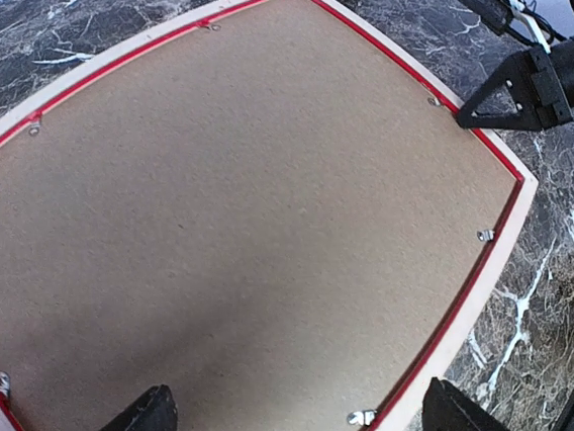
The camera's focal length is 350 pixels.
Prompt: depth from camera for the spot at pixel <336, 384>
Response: 7.4in

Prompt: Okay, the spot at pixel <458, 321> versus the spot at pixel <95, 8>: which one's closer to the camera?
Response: the spot at pixel <458, 321>

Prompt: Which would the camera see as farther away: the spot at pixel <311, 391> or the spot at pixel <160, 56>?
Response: the spot at pixel <160, 56>

